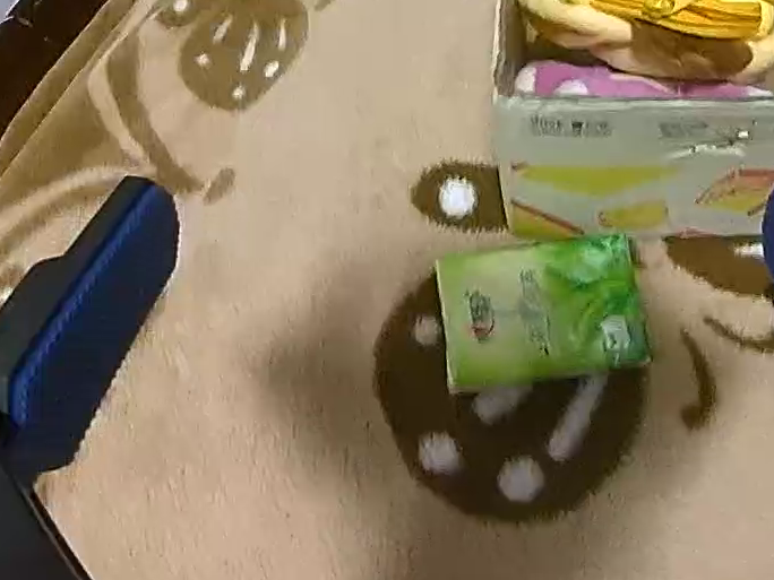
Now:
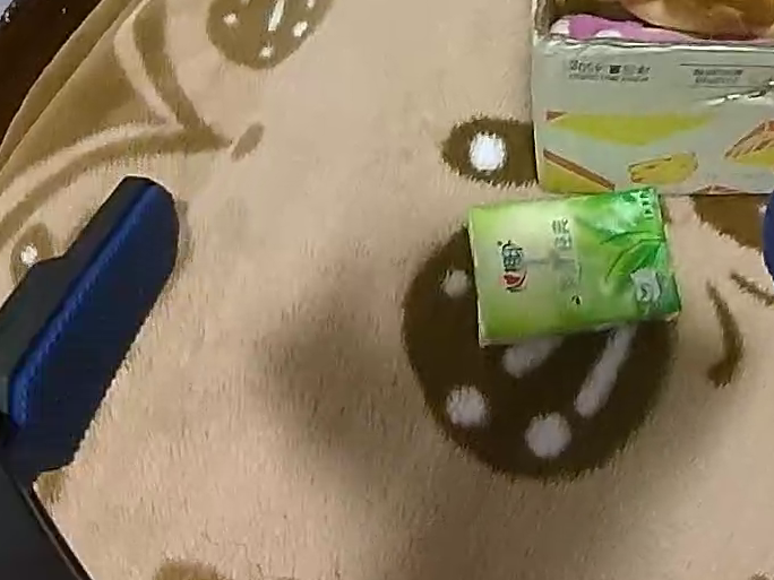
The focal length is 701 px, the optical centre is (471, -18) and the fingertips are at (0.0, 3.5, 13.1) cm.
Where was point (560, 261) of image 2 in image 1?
[528, 311]
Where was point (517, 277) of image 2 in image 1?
[485, 327]
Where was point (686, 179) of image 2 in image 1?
[658, 223]
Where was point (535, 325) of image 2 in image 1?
[504, 373]
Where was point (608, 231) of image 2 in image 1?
[576, 280]
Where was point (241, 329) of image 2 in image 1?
[218, 370]
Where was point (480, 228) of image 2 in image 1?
[448, 278]
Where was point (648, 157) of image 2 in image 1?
[617, 204]
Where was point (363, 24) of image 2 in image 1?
[335, 64]
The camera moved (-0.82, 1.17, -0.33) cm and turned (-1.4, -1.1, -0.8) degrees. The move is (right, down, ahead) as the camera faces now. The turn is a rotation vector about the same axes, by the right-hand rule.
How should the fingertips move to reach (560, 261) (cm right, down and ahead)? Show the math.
Same point in image 1: (528, 311)
Lens distortion: too large to triangulate
Estimated depth ≈ 24.0 cm
Right of the camera ≈ 3.2 cm
Down from the camera ≈ 10.2 cm
From the fingertips = (right, down, depth) - fingertips = (3.2, 10.2, 24.0) - (0.0, 3.5, 13.1) = (3.2, 6.7, 10.9) cm
Between the fingers? no
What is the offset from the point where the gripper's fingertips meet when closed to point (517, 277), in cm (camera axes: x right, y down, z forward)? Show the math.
Same point in image 1: (485, 327)
Lens distortion: too large to triangulate
Estimated depth ≈ 23.6 cm
Right of the camera ≈ 1.7 cm
Down from the camera ≈ 10.6 cm
From the fingertips = (right, down, depth) - fingertips = (1.7, 10.6, 23.6) - (0.0, 3.5, 13.1) = (1.7, 7.1, 10.5) cm
Between the fingers? no
